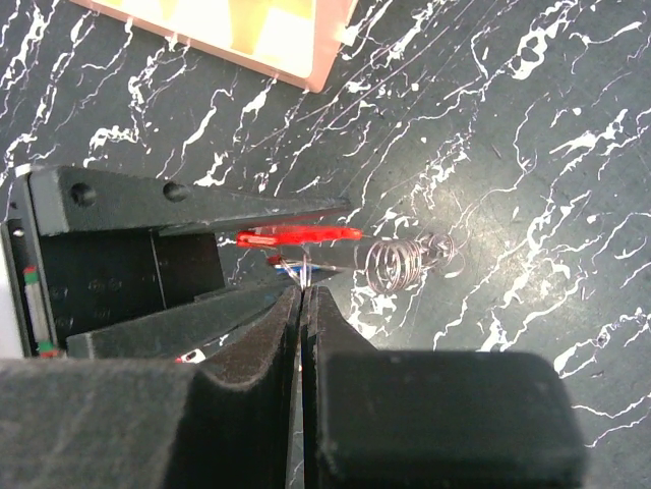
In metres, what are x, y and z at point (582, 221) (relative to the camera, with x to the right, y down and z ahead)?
(0.216, -0.022, 0.334)

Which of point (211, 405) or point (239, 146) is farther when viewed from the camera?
point (239, 146)

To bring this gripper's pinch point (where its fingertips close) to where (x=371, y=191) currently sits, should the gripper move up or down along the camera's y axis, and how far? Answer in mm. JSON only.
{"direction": "up", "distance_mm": 70}

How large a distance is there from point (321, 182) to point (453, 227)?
130mm

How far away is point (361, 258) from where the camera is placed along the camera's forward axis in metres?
0.382

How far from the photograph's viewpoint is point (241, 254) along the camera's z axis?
16.20 inches

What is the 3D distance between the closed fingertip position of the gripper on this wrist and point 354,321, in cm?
24.5

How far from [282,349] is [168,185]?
0.097 metres

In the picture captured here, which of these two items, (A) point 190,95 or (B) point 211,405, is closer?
(B) point 211,405

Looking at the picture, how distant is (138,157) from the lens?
438 millimetres

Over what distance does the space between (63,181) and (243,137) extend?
295 millimetres

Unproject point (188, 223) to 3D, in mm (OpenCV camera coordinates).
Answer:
(-55, -10, 158)

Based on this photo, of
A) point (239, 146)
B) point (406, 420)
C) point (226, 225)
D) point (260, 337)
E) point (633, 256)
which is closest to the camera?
point (406, 420)

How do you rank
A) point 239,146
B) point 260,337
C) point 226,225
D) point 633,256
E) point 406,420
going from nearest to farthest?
1. point 406,420
2. point 260,337
3. point 226,225
4. point 633,256
5. point 239,146

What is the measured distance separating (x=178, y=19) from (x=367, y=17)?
0.612 ft

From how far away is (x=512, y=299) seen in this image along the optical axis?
350 mm

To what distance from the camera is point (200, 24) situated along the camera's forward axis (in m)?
0.391

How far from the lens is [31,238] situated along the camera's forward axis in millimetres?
129

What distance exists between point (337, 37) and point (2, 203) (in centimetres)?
45.0

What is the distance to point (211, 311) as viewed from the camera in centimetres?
16.0

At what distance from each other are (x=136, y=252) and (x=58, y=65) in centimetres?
43.3

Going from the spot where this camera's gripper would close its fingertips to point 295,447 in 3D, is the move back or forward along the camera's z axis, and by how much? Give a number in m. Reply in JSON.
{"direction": "back", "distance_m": 0.071}

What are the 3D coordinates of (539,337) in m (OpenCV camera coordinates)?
(0.186, 0.078, 0.346)

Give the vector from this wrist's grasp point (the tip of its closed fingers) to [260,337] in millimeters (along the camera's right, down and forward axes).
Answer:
(-7, 4, -58)

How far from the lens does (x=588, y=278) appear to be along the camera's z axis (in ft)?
1.097

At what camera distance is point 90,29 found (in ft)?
1.464

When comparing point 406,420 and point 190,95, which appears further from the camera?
point 190,95
